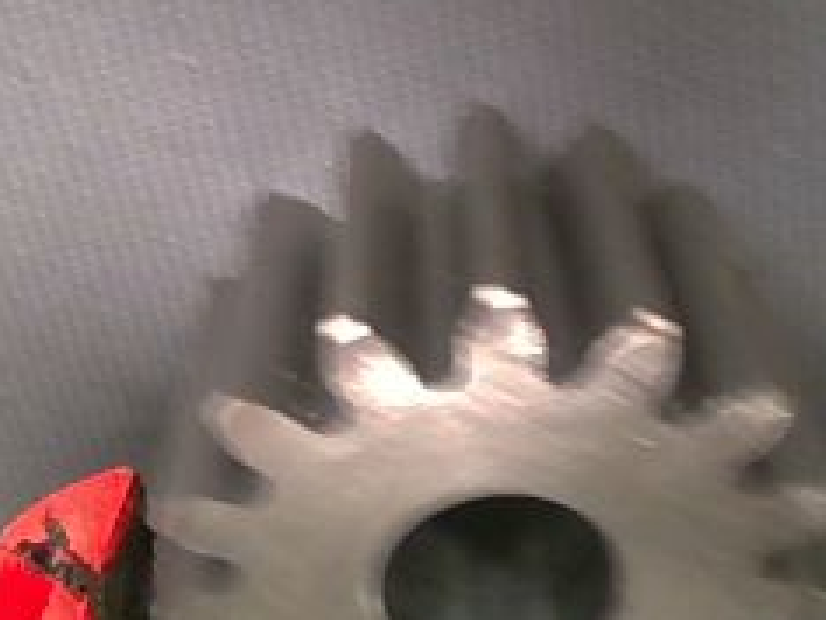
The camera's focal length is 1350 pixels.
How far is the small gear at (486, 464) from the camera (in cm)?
8.4
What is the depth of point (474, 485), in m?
0.075
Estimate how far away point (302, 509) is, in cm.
7.6
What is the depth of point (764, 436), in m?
0.077
